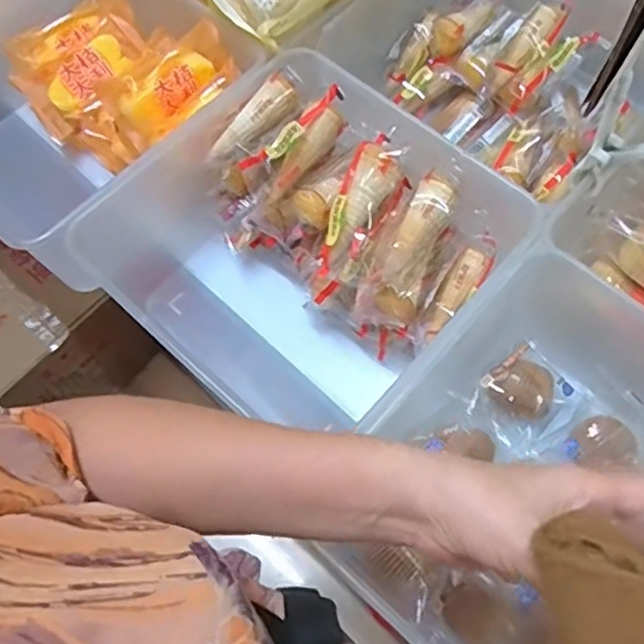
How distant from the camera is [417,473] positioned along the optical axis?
0.331 meters

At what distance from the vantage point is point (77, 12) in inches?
29.61

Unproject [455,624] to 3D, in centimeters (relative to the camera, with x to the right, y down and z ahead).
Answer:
(10.6, 23.8, 53.4)

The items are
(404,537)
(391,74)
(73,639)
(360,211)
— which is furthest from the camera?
(391,74)

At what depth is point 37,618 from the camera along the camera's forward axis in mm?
236

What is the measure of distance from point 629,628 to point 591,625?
14mm

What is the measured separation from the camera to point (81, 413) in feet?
1.321

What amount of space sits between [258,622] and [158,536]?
0.063 meters

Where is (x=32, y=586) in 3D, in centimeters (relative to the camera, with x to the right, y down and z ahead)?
(-10.3, 9.4, 24.5)

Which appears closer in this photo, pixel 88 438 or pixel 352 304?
pixel 88 438

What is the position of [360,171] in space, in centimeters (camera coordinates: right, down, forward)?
(3.4, -13.1, 57.2)

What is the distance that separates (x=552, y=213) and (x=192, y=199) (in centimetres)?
34.0

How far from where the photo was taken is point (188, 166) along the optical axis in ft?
2.046

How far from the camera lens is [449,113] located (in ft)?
2.517

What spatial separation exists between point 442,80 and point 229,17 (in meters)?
0.256

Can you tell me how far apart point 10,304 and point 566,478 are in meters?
1.136

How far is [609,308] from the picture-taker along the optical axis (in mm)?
562

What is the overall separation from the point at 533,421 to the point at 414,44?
456mm

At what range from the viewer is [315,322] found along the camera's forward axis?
0.669 m

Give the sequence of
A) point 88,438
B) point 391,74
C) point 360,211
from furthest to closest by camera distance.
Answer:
point 391,74
point 360,211
point 88,438

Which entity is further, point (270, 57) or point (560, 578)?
point (270, 57)

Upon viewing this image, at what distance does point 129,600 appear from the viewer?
26.4cm

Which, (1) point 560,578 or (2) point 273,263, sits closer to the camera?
(1) point 560,578
